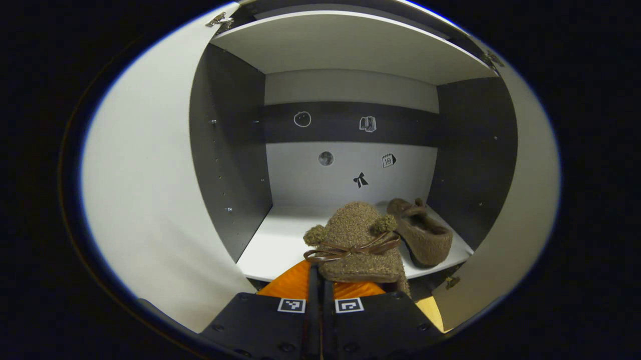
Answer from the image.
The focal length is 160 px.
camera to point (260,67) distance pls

27.1 centimetres.

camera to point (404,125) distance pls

36.0 centimetres.

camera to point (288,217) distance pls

40.4 centimetres.

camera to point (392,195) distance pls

44.2 centimetres.

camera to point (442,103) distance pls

30.2 centimetres.

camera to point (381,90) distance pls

32.7 centimetres.

